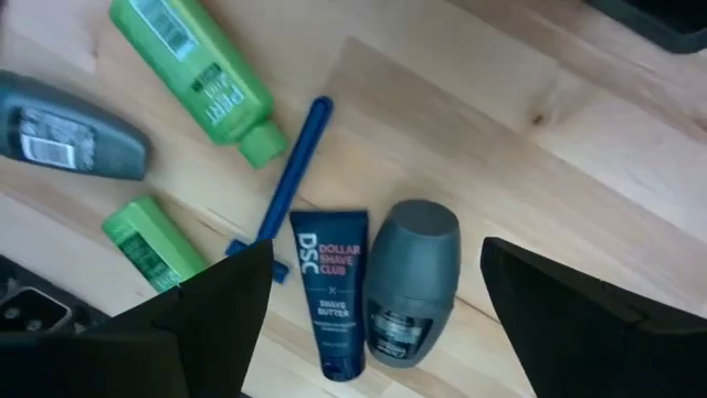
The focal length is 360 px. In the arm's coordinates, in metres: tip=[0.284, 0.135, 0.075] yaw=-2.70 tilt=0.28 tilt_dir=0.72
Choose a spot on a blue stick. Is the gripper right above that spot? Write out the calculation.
Blue stick: at (289, 166)
Spot straight below the gripper: (416, 167)
Offset right in the image ≈ -0.062 m
Offset up in the image ≈ 0.000 m
Image right, in the arm's axes = (cos(yaw), sin(yaw)) = (cos(-2.70), sin(-2.70)) = (-0.904, -0.427)
Image up, in the arm's axes = (-sin(yaw), cos(yaw)) = (0.427, -0.904)
Move = offset right × image right + offset up × image up = -0.062 × (-0.904, -0.427) + 0.000 × (0.427, -0.904) = (0.056, 0.026) m
Target = tip + move = (0.284, 0.135) + (0.056, 0.026) = (0.340, 0.161) m
Length of the move = √(0.056² + 0.026²) = 0.062 m
Lined up (within 0.02 m)? 0.062 ≥ 0.02, so no
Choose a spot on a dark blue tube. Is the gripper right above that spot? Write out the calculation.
Dark blue tube: at (329, 290)
Spot straight below the gripper: (416, 167)
Offset right in the image ≈ -0.041 m
Offset up in the image ≈ -0.072 m
Image right, in the arm's axes = (cos(yaw), sin(yaw)) = (cos(-2.70), sin(-2.70)) = (-0.904, -0.427)
Image up, in the arm's axes = (-sin(yaw), cos(yaw)) = (0.427, -0.904)
Move = offset right × image right + offset up × image up = -0.041 × (-0.904, -0.427) + (-0.072) × (0.427, -0.904) = (0.006, 0.083) m
Target = tip + move = (0.284, 0.135) + (0.006, 0.083) = (0.290, 0.218) m
Length of the move = √(0.006² + 0.083²) = 0.083 m
Lined up (within 0.02 m)? 0.083 ≥ 0.02, so no
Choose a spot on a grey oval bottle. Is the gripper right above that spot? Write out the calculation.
Grey oval bottle: at (411, 275)
Spot straight below the gripper: (416, 167)
Offset right in the image ≈ 0.006 m
Offset up in the image ≈ -0.037 m
Image right, in the arm's axes = (cos(yaw), sin(yaw)) = (cos(-2.70), sin(-2.70)) = (-0.904, -0.427)
Image up, in the arm's axes = (-sin(yaw), cos(yaw)) = (0.427, -0.904)
Move = offset right × image right + offset up × image up = 0.006 × (-0.904, -0.427) + (-0.037) × (0.427, -0.904) = (-0.021, 0.031) m
Target = tip + move = (0.284, 0.135) + (-0.021, 0.031) = (0.263, 0.166) m
Length of the move = √((-0.021)² + 0.031²) = 0.037 m
Lined up (within 0.02 m)? 0.037 ≥ 0.02, so no
